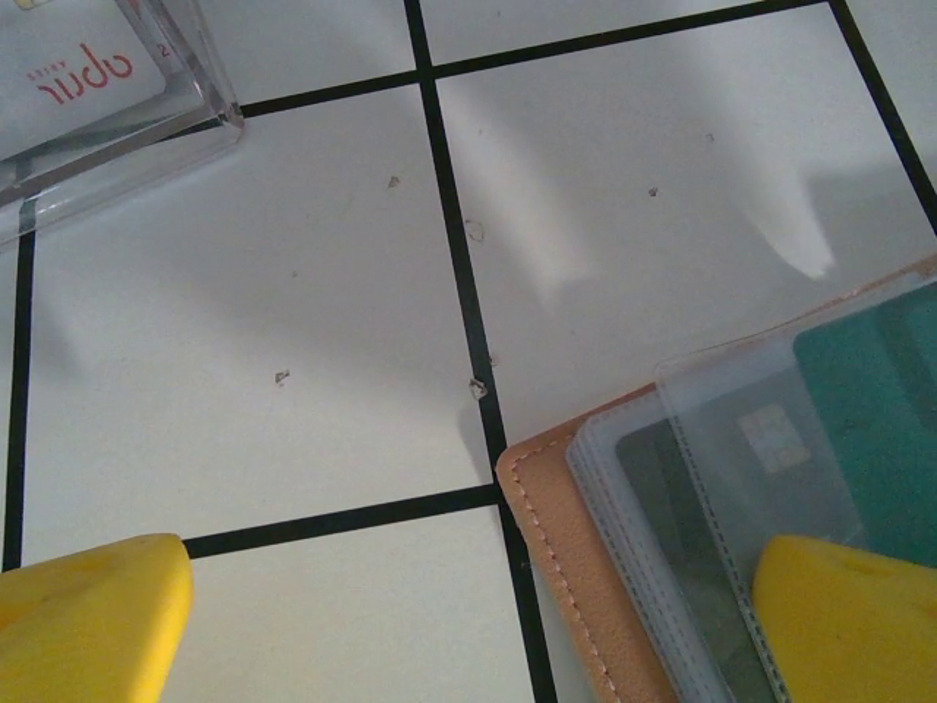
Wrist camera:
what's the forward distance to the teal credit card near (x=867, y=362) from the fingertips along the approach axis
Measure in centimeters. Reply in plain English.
In the gripper's forward direction, the gap from the tips to the teal credit card near (x=867, y=362) measures 2.6 centimeters.
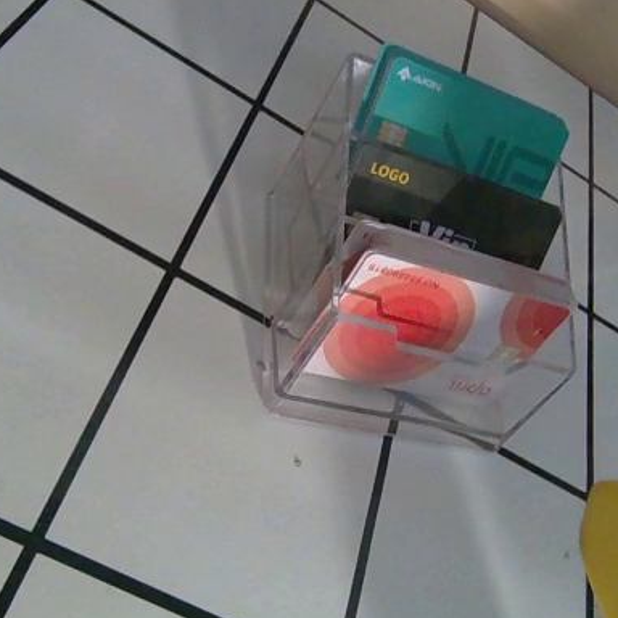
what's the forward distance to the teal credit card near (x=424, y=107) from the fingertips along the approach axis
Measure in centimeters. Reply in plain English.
In the gripper's forward direction, the gap from the tips to the teal credit card near (x=424, y=107) measures 16.9 centimeters.
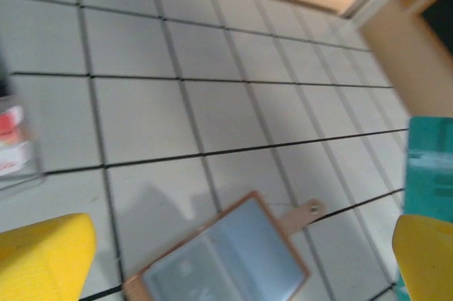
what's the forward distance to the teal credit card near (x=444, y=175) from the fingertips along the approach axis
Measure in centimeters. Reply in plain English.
In the gripper's forward direction, the gap from the tips to the teal credit card near (x=444, y=175) measures 4.2 centimeters.
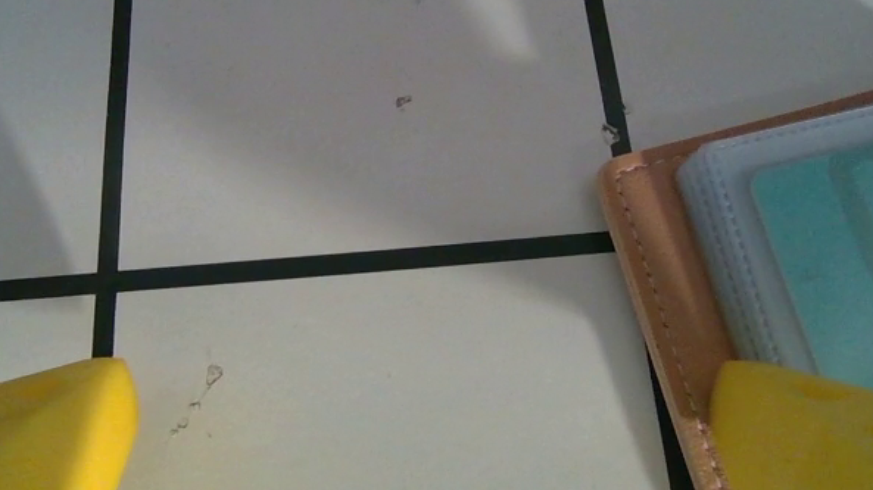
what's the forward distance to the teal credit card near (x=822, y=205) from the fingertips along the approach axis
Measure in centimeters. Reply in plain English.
In the gripper's forward direction, the gap from the tips to the teal credit card near (x=822, y=205) measures 1.9 centimeters.
